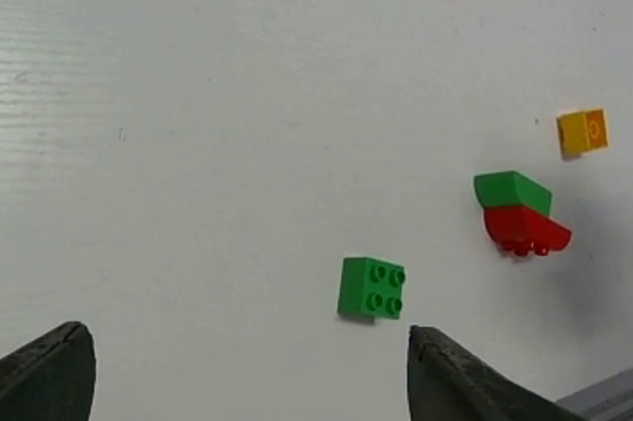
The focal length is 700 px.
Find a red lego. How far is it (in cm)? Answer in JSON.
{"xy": [521, 230], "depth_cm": 47.3}
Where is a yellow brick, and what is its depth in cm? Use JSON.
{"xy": [584, 127], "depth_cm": 54.1}
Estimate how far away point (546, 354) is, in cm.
53.6
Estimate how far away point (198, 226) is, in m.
0.343
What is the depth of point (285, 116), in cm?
37.9
